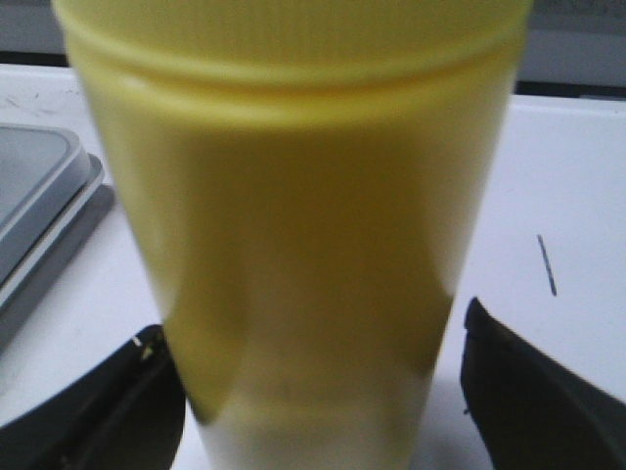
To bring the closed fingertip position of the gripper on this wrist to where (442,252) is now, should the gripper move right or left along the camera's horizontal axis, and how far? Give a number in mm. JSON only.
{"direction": "right", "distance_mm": 19}

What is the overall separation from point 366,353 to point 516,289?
0.510ft

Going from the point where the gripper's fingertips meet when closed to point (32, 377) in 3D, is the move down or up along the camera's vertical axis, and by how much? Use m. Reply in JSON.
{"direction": "down", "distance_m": 0.027}

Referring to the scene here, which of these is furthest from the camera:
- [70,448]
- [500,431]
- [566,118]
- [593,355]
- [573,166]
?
[566,118]

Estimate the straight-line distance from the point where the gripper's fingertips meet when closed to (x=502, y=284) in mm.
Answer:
133

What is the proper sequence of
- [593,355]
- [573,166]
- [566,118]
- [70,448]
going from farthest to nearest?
[566,118] → [573,166] → [593,355] → [70,448]

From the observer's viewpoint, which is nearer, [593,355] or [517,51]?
[517,51]

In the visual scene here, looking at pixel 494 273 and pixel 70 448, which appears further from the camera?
pixel 494 273

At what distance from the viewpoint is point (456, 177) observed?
7.2cm

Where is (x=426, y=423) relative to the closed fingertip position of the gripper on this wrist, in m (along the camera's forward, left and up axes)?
(0.055, -0.038, -0.038)

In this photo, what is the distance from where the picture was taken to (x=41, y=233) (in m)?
0.213

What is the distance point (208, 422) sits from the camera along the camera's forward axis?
0.346 ft

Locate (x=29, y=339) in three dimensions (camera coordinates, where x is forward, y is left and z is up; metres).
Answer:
(0.199, 0.115, -0.047)

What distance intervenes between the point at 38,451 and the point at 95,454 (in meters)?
0.011

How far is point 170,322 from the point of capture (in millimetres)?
88

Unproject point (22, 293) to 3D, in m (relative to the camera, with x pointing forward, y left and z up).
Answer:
(0.206, 0.121, -0.029)

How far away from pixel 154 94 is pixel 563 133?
31.6 centimetres

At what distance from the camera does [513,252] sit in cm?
23.5

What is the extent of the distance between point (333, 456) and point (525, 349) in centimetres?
4.7

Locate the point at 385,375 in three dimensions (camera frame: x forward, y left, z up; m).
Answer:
(0.093, -0.015, -0.029)

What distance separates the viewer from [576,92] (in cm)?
35.0

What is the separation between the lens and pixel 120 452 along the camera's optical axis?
8.4cm

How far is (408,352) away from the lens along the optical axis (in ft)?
0.307

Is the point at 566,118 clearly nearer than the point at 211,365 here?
No

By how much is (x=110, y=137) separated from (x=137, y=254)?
0.174m

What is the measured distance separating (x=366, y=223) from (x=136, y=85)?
36mm

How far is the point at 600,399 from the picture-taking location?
0.076 m
